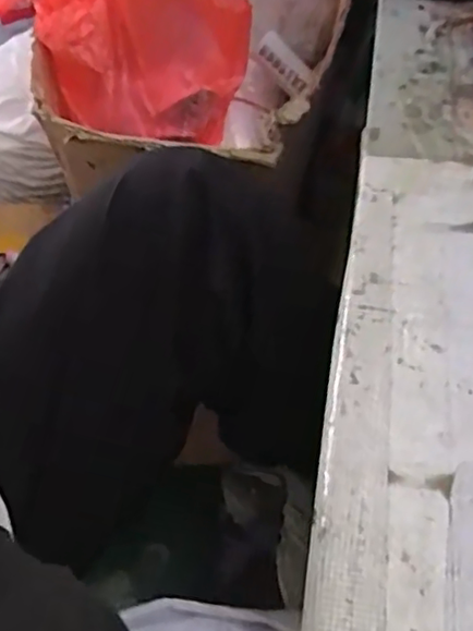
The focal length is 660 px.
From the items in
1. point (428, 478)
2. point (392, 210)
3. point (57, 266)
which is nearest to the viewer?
point (428, 478)

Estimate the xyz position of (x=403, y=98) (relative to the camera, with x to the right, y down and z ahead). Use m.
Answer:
(0.104, -0.135, 0.414)

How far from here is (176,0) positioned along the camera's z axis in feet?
2.106

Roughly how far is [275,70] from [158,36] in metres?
0.143

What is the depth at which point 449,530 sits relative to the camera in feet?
0.842

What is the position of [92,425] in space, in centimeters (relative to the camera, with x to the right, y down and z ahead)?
(-9.4, 7.1, 42.4)

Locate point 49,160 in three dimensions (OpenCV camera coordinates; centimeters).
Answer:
(-22.4, -18.5, 77.5)

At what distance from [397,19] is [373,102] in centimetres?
9.6

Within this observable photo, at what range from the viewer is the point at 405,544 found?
0.253m

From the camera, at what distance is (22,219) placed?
2.680 ft

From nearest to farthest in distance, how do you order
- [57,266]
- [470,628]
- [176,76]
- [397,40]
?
[470,628]
[57,266]
[397,40]
[176,76]

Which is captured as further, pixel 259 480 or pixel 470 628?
pixel 259 480

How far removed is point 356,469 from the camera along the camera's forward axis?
27.1 centimetres

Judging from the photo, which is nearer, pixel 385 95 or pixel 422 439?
pixel 422 439

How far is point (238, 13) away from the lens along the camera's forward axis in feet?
2.138

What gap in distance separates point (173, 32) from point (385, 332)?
47.7cm

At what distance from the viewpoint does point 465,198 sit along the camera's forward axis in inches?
14.11

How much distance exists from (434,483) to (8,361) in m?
0.263

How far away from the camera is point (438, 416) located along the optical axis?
0.924 feet

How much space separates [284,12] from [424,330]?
557mm

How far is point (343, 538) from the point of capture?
0.255 m

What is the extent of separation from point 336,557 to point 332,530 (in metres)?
0.010
